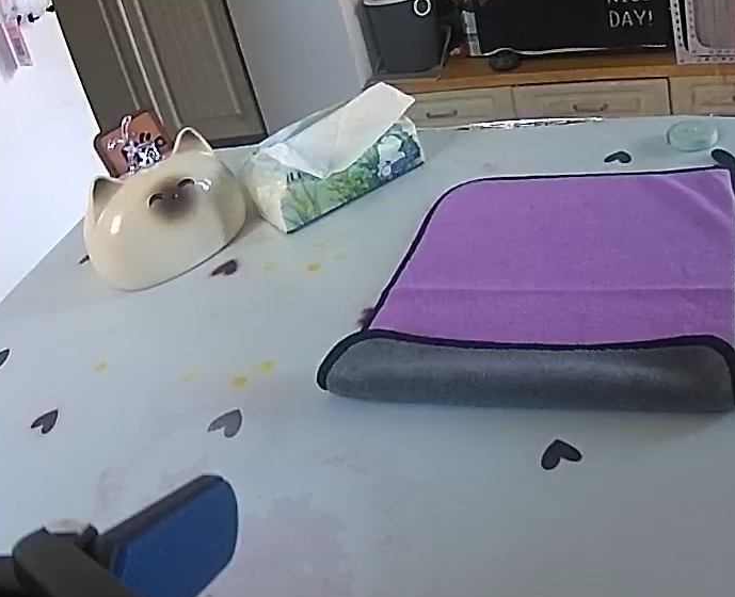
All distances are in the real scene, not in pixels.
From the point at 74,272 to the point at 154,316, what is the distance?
0.631 ft

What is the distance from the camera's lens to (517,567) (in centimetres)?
42.4

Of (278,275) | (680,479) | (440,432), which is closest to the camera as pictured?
(680,479)

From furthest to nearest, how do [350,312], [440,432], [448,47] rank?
[448,47] > [350,312] > [440,432]

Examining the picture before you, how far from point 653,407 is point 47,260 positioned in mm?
744

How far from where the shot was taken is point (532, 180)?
762mm

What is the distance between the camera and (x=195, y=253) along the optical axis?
80.2cm

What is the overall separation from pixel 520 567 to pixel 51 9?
1466mm

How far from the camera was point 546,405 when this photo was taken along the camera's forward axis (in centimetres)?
51.8

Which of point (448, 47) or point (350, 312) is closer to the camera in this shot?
point (350, 312)

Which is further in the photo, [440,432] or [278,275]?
[278,275]

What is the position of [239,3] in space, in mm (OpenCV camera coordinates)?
(-459, -990, 2553)

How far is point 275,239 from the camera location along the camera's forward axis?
0.813m

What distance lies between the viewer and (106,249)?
788 millimetres

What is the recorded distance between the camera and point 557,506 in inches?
17.67

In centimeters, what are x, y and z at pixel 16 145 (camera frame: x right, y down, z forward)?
(-68.6, -28.6, 141.2)

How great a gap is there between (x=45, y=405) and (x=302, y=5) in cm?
207.2

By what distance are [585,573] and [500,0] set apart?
2.197 m

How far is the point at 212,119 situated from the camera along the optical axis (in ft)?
9.614

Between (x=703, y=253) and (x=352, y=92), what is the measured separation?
83.97 inches

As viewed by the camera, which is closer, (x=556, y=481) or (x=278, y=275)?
(x=556, y=481)

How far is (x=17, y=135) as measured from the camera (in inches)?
55.56

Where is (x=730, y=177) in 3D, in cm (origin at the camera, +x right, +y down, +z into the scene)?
(33.2, -11.3, 67.2)
